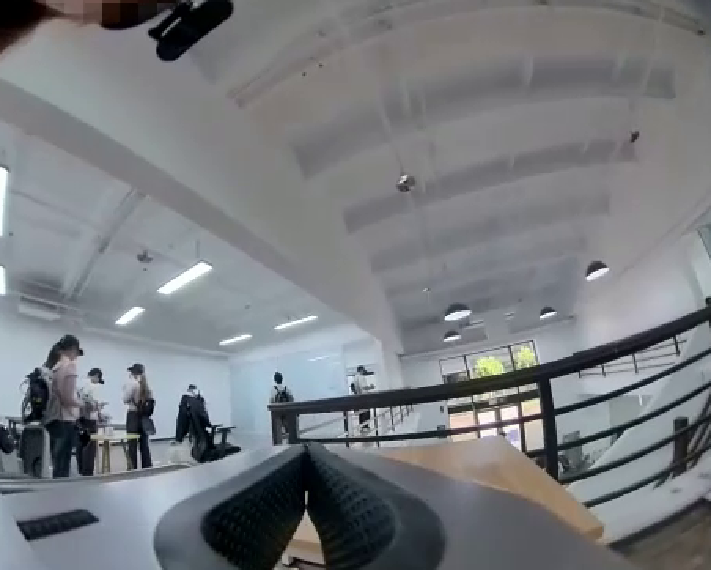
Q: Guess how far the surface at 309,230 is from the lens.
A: Roughly 266.7 centimeters.
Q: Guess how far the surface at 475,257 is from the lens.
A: Roughly 554.4 centimeters.
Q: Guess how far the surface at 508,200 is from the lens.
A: Roughly 422.8 centimeters.
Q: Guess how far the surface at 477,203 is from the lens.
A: Roughly 425.5 centimeters.
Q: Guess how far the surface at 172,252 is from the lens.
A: Roughly 335.7 centimeters.
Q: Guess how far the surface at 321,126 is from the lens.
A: Roughly 256.3 centimeters.
